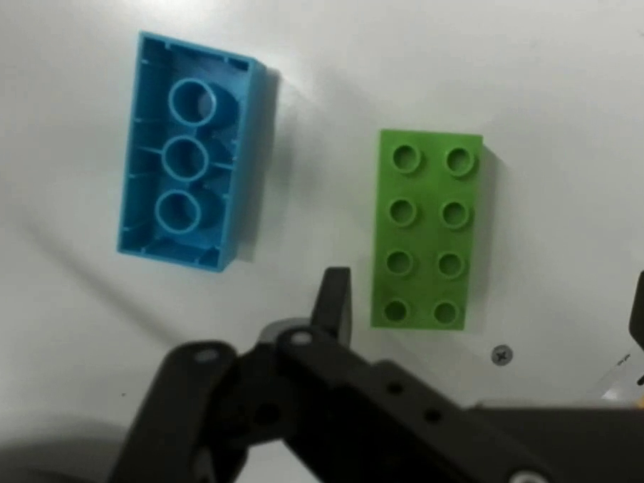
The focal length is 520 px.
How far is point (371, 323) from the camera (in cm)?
17.5
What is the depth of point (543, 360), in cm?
20.0
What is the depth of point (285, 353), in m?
0.11
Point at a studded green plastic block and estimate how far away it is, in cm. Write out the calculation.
Position in the image: (428, 239)
Edges: (424, 329), (434, 132)
Size in the image = sqrt((434 - 424)^2 + (329 - 132)^2) = 197 px
Physical size ≈ 6.5 cm
Depth = focal length * physical size / size in the image = 520 * 6.5 / 197 = 17.2 cm
